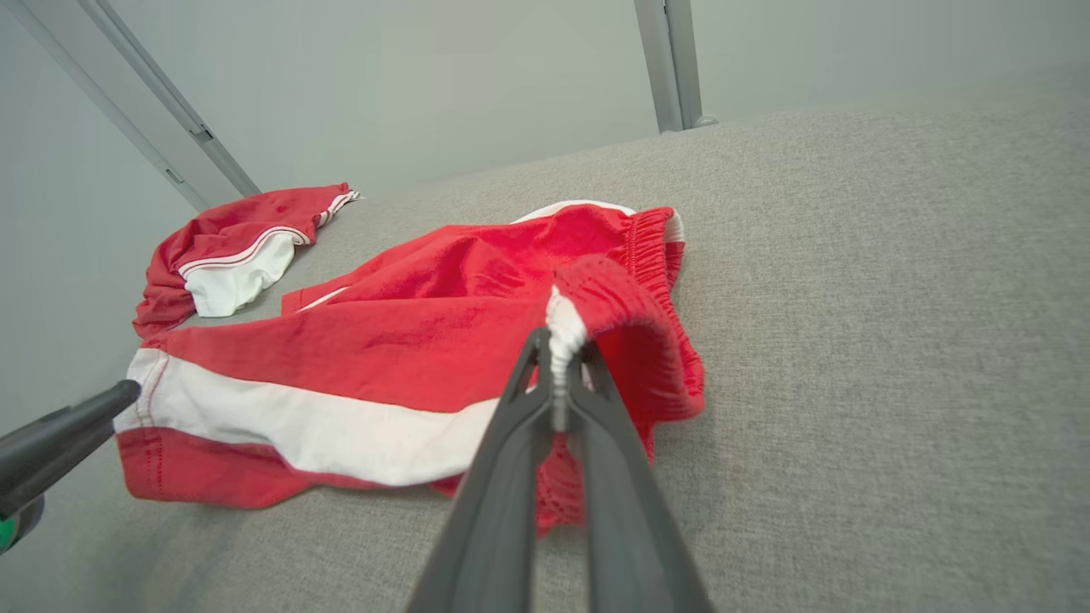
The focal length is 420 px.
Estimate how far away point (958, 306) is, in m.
0.15
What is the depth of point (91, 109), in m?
0.73
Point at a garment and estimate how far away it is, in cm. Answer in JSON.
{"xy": [225, 256], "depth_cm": 43.6}
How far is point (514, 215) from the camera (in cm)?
31.9
